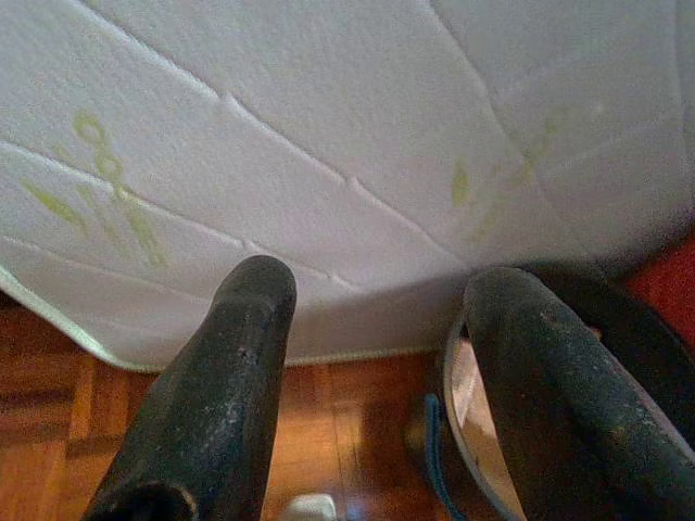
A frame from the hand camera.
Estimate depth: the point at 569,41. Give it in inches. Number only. 9.0
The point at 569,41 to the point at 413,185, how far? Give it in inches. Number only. 5.1
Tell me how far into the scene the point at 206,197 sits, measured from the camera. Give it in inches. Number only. 12.0
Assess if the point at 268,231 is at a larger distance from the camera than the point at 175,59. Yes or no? Yes.
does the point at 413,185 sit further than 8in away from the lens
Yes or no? Yes.
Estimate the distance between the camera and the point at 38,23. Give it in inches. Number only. 7.6
